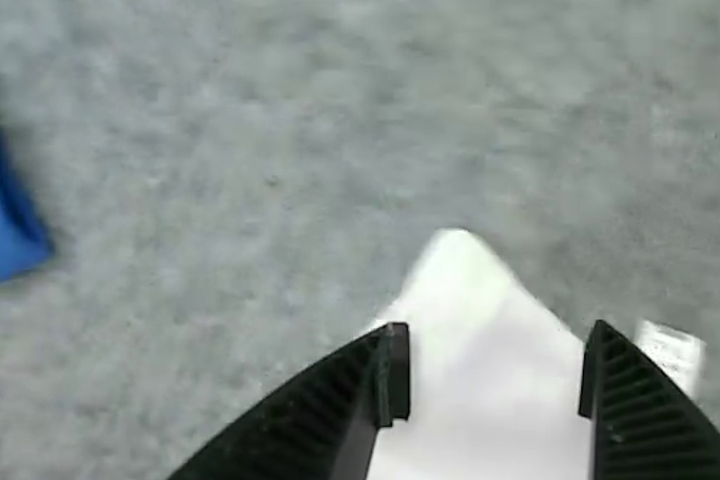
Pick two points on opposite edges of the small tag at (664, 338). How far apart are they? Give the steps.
Physical size ≈ 1.8 cm
Endpoints: (645, 320), (700, 372)
Size in the image = √((700 − 645)² + (372 − 320)²) = 76 px
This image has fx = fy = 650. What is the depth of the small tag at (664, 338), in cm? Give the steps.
Distance from the camera = focal length × physical size / size in the image = 650 × 1.8 / 76 = 15.4 cm
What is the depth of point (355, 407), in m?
0.103
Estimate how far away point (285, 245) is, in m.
0.137
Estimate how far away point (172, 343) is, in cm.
13.7
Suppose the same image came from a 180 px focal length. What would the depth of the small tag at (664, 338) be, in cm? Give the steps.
Distance from the camera = focal length × physical size / size in the image = 180 × 1.8 / 76 = 4.3 cm
